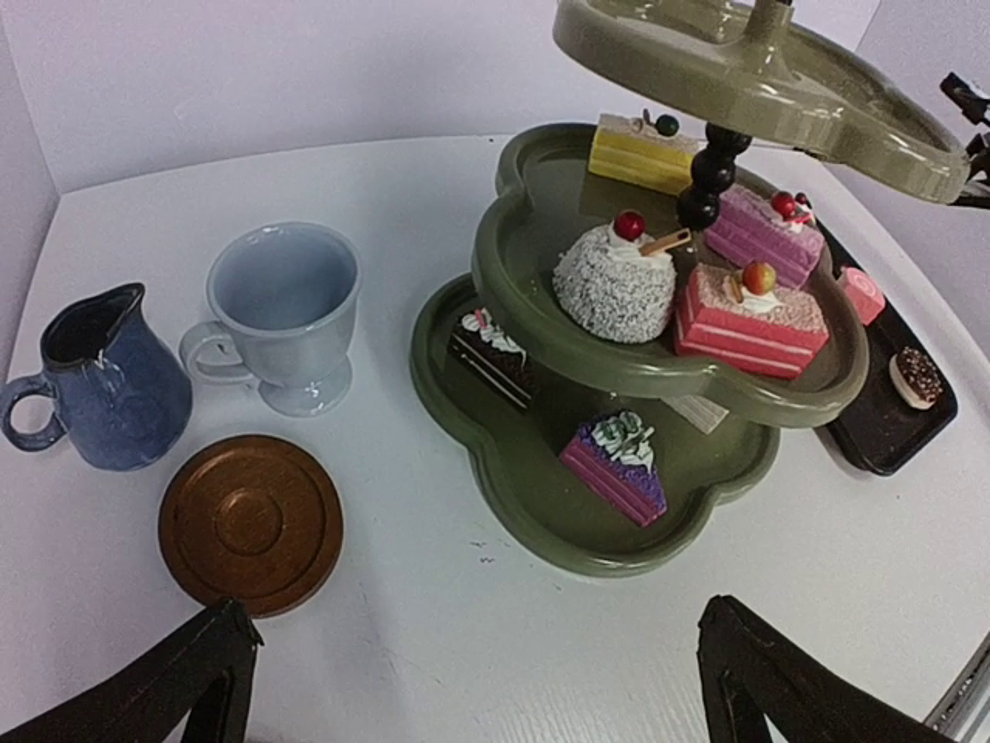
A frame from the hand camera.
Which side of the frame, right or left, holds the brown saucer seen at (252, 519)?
Left
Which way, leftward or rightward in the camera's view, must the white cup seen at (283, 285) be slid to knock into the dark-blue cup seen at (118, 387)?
Leftward
